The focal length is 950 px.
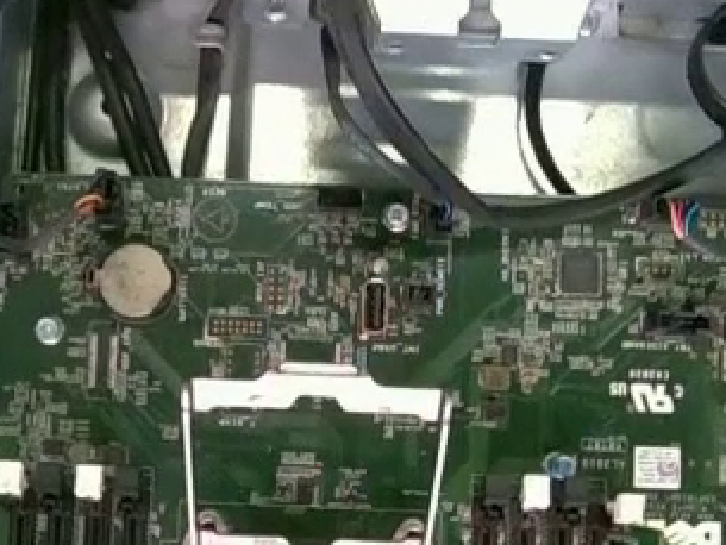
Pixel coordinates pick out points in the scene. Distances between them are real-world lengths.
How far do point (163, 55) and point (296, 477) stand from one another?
13.3 centimetres

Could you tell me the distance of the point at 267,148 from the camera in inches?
11.18

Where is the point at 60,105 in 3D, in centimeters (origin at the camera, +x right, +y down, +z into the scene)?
(-9.1, -5.0, 28.3)

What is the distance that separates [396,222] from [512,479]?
77 mm

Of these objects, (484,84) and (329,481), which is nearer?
(329,481)

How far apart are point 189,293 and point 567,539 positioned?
122 mm

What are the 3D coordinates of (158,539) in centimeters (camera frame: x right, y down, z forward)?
(-5.5, 7.2, 24.7)

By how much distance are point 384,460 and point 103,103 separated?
13.3 cm

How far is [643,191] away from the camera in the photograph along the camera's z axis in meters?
0.264

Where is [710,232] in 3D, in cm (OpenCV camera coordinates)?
(9.7, -1.1, 27.3)

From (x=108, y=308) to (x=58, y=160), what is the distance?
0.052m

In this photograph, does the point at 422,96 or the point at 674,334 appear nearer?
the point at 674,334

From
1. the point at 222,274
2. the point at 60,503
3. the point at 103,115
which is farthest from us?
the point at 103,115

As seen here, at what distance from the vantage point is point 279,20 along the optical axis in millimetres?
289

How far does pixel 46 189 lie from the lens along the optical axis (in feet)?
0.862

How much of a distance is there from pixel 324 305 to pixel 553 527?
0.085m

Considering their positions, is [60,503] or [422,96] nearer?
[60,503]

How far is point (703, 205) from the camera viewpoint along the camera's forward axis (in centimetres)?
27.9

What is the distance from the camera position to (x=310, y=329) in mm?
261

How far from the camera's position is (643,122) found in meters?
0.291

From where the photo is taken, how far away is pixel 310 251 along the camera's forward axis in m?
0.265

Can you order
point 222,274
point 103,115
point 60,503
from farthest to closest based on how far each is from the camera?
point 103,115 > point 222,274 > point 60,503

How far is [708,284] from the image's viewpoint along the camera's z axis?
27.0 cm
